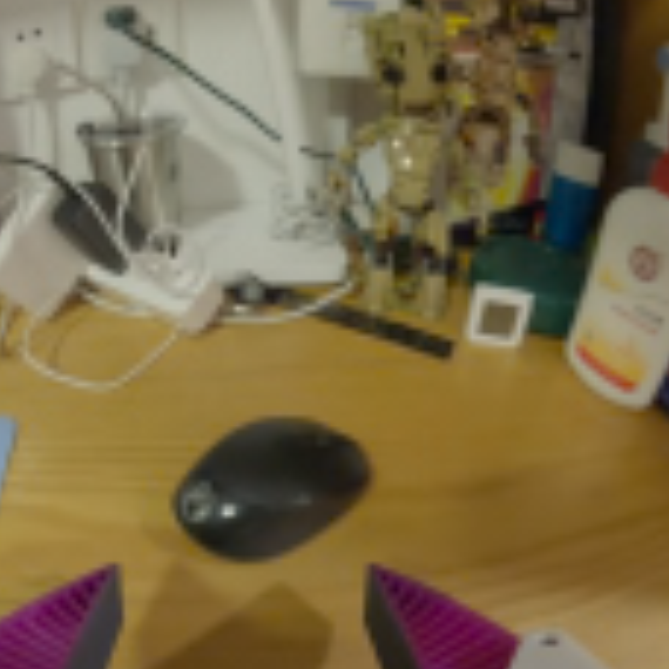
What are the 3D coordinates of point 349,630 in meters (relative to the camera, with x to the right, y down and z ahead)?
(0.011, 0.125, 0.195)

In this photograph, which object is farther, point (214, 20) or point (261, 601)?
point (214, 20)

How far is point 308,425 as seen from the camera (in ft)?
0.847

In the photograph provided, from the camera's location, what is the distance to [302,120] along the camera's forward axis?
0.454 meters

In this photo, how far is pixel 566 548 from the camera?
0.769ft

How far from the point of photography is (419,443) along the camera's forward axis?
29.2 cm

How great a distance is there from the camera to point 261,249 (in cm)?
43.8

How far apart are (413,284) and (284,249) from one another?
0.117 meters

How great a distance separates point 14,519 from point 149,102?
0.383 meters

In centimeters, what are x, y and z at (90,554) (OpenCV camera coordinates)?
(-11.3, 10.5, 20.9)

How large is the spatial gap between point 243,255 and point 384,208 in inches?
4.93

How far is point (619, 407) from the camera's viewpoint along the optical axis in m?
0.330

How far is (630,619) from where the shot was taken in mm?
197

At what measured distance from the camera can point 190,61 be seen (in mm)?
414

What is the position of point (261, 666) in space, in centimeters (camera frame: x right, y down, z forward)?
(-2.4, 13.5, 17.7)

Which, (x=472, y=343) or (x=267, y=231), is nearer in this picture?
(x=472, y=343)

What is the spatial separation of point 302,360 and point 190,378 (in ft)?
0.249

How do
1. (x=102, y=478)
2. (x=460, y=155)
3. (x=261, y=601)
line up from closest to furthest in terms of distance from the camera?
(x=261, y=601)
(x=102, y=478)
(x=460, y=155)

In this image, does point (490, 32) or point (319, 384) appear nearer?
point (319, 384)

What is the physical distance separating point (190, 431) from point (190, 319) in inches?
3.58

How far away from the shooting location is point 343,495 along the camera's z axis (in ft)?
0.767

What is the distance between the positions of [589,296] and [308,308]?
0.211m

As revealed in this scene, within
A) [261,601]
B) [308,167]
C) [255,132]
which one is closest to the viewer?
[261,601]
